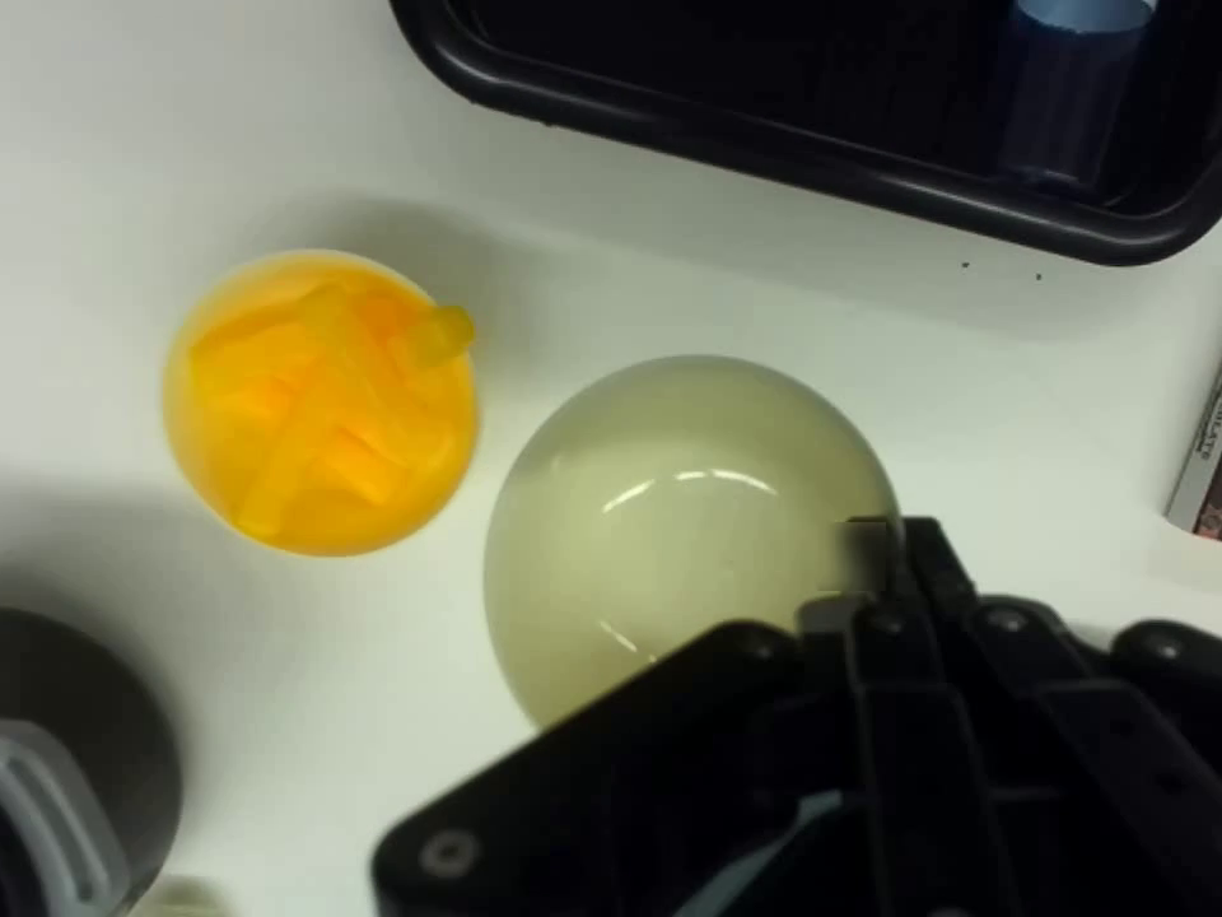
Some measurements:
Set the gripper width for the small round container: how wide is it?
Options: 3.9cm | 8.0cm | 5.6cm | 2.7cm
8.0cm
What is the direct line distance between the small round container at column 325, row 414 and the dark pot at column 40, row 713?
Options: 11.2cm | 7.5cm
11.2cm
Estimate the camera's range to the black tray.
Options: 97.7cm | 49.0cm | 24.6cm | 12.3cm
24.6cm
